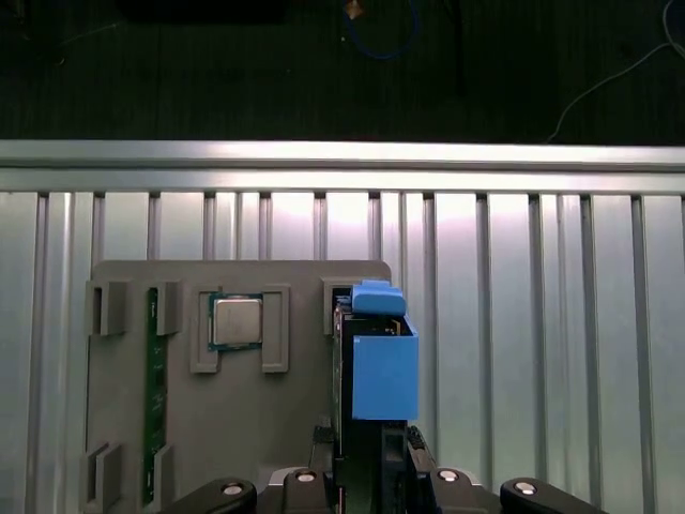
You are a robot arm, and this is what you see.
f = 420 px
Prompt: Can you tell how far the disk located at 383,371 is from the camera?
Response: 125 millimetres, roughly.

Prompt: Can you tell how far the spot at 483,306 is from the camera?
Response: 309 millimetres, roughly.

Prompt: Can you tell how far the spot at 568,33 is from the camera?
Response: 1166 millimetres, roughly.

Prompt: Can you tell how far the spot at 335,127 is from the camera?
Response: 1114 millimetres, roughly.

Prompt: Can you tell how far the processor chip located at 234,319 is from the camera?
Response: 281 millimetres, roughly.

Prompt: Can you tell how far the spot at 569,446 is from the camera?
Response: 302 millimetres, roughly.

